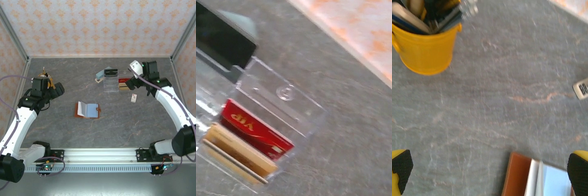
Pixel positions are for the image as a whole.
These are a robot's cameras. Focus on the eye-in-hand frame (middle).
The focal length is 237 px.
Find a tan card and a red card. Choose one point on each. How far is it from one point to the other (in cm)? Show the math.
Tan card: pixel (238, 155), depth: about 26.7 cm
Red card: pixel (256, 127), depth: about 26.6 cm
Difference in the image plane: about 3.7 cm
Depth difference = 26.7 - 26.6 = 0.1 cm
Distance = sqrt(difference in the image plane^2 + depth difference^2) = sqrt(3.7^2 + 0.1^2) = 3.7 cm
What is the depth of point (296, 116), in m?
0.276
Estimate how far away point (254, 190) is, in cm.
30.9
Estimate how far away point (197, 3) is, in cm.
23.0
